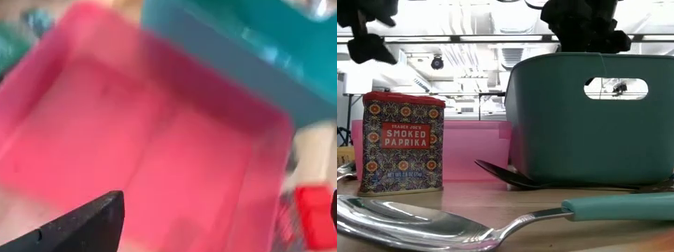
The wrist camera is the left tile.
The forward distance from the fingertips along the approach axis to the tray at 133,156 is 20 cm.
To line up with the tray at 133,156, the gripper must shift left.
